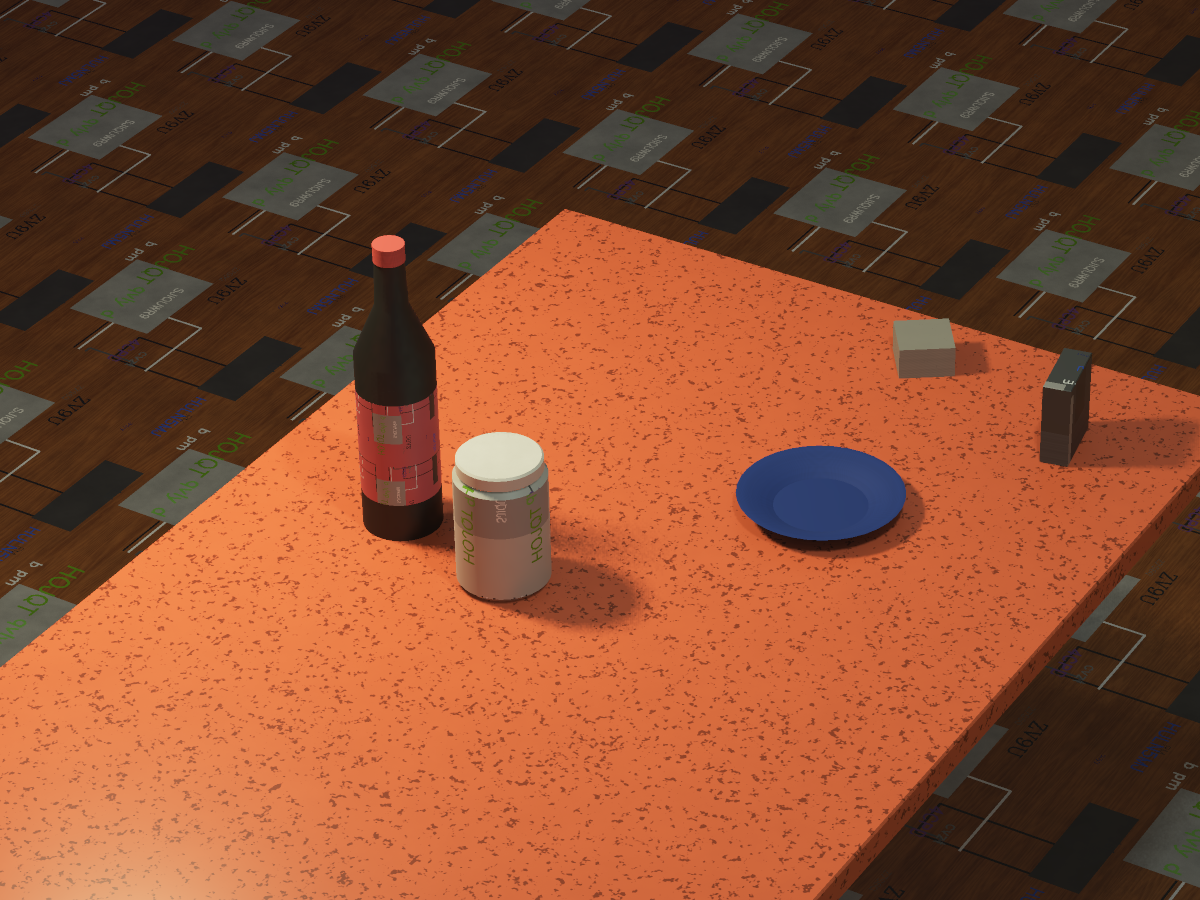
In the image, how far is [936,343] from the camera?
410.6 centimetres

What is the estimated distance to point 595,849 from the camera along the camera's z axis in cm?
350.4

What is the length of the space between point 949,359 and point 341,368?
1625 mm

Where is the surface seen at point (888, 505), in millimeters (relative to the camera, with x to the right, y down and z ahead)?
(271, 52, 3904)

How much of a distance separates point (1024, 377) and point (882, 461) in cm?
23.1

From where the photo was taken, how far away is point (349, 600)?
3.815 metres

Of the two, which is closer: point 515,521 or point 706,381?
point 515,521

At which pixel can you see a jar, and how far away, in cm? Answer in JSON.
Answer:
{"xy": [501, 516], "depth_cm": 375.1}

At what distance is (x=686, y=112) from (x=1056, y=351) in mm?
839

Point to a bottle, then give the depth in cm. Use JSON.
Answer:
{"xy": [397, 408], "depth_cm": 381.3}

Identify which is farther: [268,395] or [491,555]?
[268,395]

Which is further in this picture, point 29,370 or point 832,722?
point 29,370

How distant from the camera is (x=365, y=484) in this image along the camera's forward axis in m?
3.880

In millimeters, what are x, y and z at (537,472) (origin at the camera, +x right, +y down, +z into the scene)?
(-56, 20, 3752)

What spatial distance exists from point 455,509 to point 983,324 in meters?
1.981

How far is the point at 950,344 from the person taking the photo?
4104 mm

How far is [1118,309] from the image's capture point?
18.581 feet

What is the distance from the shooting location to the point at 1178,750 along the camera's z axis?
4.839m

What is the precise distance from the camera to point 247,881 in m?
3.478
